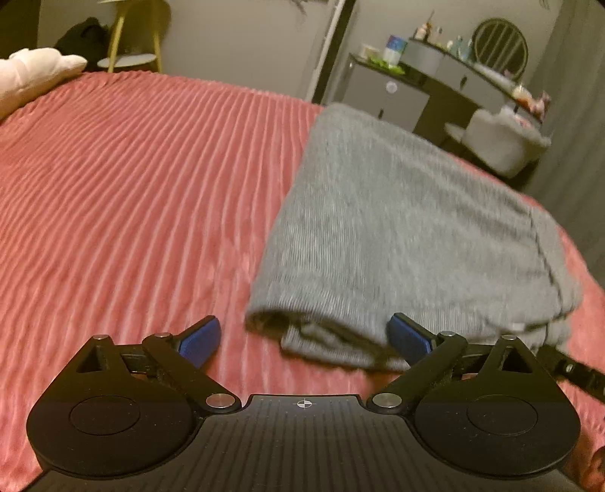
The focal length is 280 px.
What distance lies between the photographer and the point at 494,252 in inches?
8.44

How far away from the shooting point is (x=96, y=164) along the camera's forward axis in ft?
0.75

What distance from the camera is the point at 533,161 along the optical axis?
1238mm

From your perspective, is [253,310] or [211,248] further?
[211,248]

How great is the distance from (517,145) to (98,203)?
1572 millimetres

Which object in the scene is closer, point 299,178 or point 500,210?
point 299,178

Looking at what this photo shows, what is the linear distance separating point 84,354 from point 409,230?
0.733 feet

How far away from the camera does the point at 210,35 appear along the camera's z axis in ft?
4.37

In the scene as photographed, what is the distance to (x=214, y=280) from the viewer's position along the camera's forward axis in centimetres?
18.2

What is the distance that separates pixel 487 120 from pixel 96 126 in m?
1.48

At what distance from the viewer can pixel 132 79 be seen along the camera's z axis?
0.38 meters

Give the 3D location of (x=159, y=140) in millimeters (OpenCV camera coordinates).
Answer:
(-168, -129, 278)

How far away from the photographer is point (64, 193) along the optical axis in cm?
18.9

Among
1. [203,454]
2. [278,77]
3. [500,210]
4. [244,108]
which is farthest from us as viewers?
[278,77]

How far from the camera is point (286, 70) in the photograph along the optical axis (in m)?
1.53

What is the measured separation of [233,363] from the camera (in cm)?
15.1

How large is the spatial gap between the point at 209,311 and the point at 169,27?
2.04 m

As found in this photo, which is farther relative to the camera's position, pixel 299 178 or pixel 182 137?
pixel 182 137

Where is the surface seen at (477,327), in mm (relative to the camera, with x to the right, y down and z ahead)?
(114, 49, 154)

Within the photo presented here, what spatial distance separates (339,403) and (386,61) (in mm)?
1679

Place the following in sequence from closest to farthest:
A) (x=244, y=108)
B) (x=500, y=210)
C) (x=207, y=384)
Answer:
(x=207, y=384) → (x=500, y=210) → (x=244, y=108)

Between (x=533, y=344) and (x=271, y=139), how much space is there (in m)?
0.36

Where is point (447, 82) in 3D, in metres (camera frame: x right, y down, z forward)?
(0.738, -0.870, 1.116)
